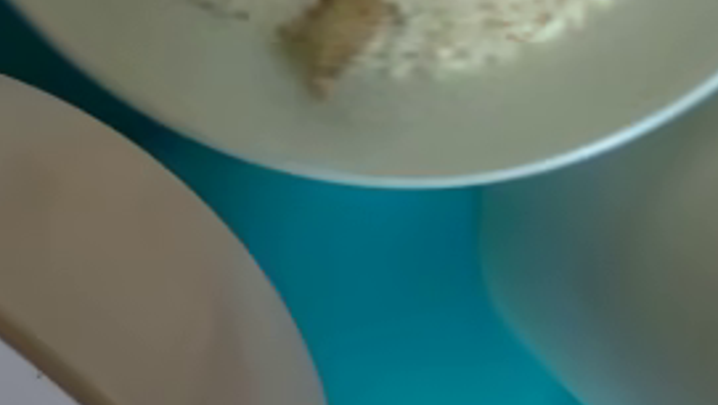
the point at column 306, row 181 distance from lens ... 15.7 cm
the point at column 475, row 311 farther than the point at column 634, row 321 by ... 6.1 cm
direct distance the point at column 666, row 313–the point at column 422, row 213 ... 6.6 cm
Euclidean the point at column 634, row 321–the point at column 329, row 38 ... 5.9 cm
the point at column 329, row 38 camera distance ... 12.8 cm
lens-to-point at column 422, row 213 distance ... 16.0 cm
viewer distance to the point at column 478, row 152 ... 11.2 cm
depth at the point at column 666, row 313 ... 9.9 cm
